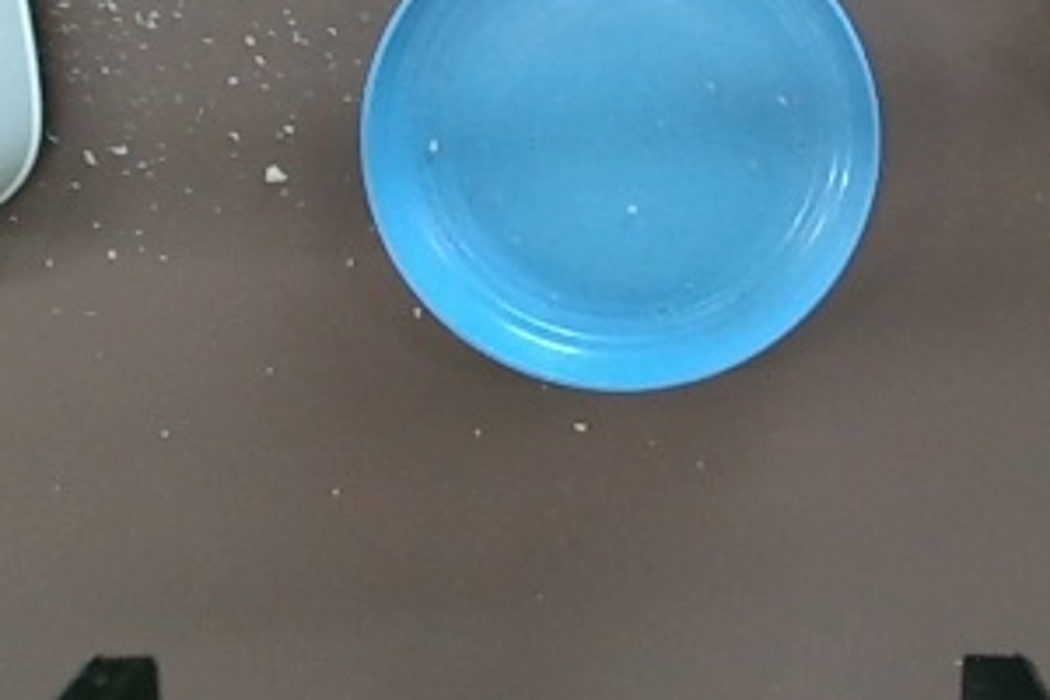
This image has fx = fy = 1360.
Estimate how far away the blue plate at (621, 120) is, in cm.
52.1
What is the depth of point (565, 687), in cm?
60.5
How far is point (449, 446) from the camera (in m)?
0.575
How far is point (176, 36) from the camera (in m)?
0.528
